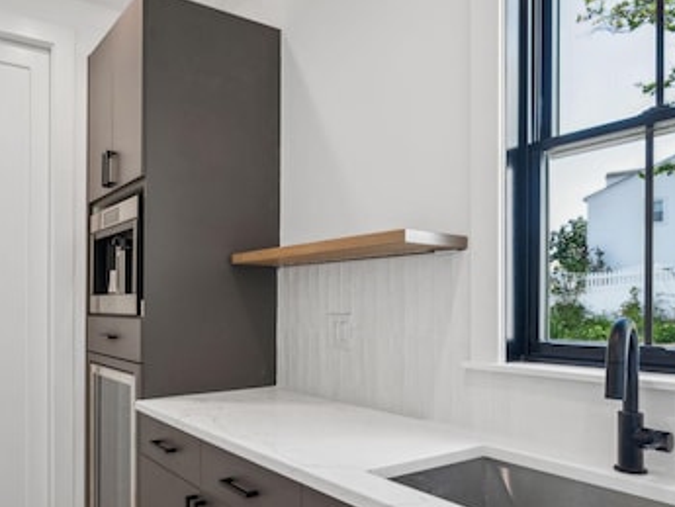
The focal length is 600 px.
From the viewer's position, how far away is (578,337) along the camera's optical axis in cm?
167

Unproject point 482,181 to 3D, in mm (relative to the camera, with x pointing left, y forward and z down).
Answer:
(-391, 1757, -193)

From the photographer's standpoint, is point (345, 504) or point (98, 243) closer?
point (345, 504)

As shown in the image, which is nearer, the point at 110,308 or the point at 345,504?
the point at 345,504

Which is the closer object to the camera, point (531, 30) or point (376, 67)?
point (531, 30)

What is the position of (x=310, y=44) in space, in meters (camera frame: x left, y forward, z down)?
(0.12, 2.46, -0.81)

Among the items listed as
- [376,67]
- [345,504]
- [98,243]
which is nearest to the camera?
[345,504]

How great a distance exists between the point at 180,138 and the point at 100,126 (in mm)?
532

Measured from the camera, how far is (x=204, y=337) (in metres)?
2.22

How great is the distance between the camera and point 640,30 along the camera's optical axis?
164cm

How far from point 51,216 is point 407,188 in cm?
160

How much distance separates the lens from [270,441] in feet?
4.83

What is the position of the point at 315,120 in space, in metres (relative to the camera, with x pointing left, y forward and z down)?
(0.10, 2.38, -0.51)

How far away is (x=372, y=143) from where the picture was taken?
2.15m

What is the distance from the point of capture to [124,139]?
228cm

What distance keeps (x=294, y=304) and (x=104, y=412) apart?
3.04 feet

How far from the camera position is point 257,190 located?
245 centimetres

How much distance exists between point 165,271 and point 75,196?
0.83 m

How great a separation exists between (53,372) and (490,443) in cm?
190

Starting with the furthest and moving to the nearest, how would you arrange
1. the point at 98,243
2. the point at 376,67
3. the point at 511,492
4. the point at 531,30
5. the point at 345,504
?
the point at 98,243, the point at 376,67, the point at 531,30, the point at 511,492, the point at 345,504

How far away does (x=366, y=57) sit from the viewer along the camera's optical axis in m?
2.20

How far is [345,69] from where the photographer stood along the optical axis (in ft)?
7.47

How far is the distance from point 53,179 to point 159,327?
1.01 m
